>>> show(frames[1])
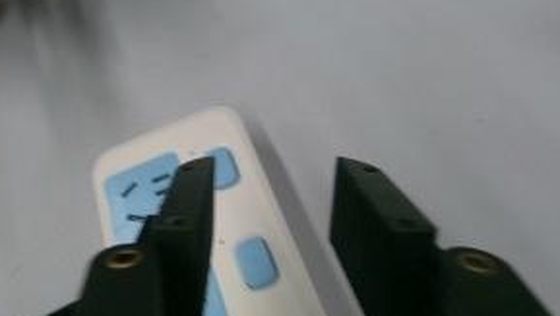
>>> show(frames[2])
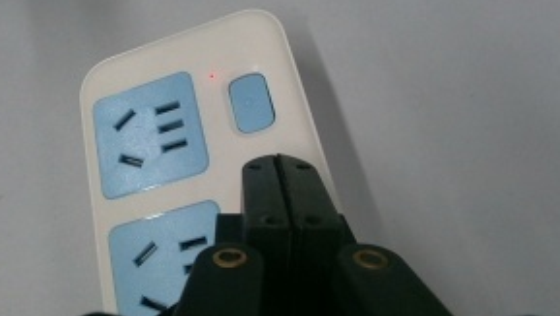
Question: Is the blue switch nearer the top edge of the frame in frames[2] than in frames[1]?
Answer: Yes.

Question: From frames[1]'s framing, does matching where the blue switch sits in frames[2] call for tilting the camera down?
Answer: Yes.

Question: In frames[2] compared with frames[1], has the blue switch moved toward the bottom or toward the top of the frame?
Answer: Toward the top.

